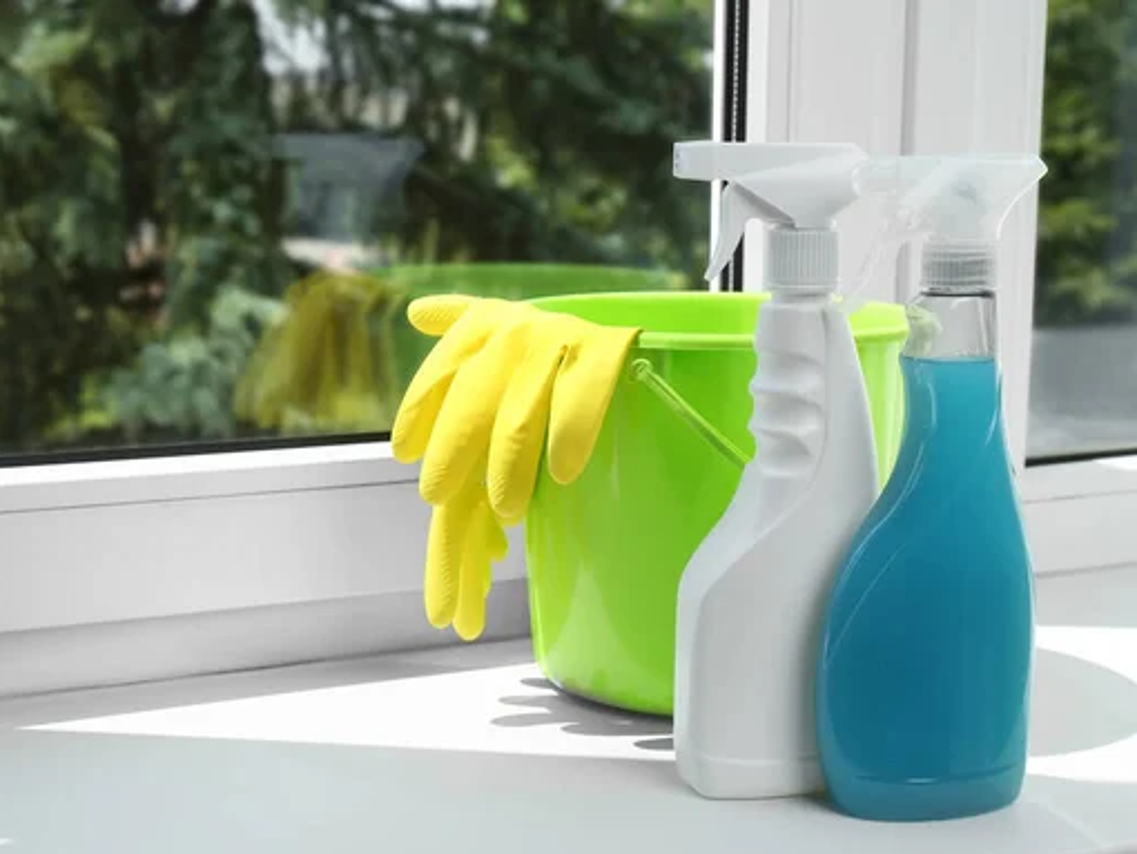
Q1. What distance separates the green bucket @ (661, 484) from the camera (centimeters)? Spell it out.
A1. one hundred ten centimetres

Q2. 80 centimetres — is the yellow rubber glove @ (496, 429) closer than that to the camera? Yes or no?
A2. no

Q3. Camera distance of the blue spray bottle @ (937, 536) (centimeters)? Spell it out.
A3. one hundred centimetres

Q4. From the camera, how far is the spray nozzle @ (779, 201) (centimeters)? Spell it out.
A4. one hundred two centimetres

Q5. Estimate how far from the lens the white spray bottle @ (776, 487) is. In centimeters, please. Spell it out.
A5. one hundred two centimetres

